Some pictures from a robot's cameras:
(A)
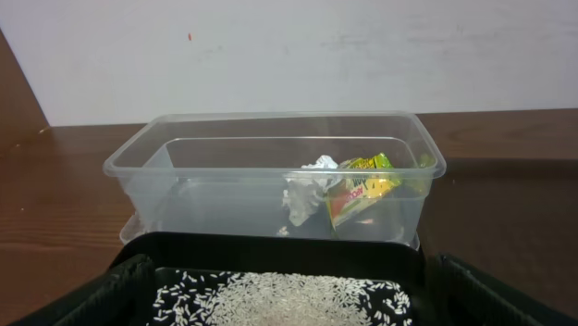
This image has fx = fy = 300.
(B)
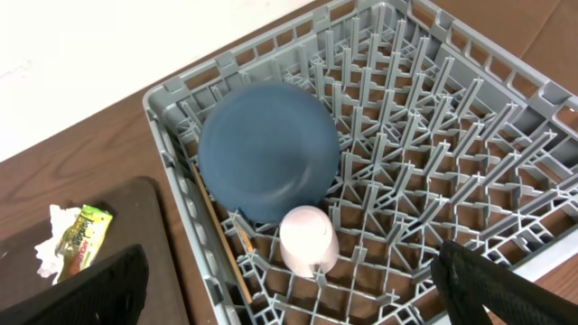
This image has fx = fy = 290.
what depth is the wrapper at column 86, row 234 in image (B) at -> 17.4 in
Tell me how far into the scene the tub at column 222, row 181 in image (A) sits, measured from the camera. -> 10.8 in
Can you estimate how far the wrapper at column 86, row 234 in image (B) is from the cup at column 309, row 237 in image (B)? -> 14.0 in
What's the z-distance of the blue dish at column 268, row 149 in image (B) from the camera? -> 14.2 in
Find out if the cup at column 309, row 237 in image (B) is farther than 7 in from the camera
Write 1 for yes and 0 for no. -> 1
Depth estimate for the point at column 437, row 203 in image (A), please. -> 14.4 in
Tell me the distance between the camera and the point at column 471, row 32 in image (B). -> 16.7 in
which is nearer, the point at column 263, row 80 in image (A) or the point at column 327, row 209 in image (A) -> the point at column 327, row 209 in image (A)
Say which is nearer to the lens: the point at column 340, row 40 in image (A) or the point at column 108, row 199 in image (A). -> the point at column 108, row 199 in image (A)
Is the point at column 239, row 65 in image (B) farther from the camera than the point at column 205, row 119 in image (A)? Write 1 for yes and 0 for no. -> 1
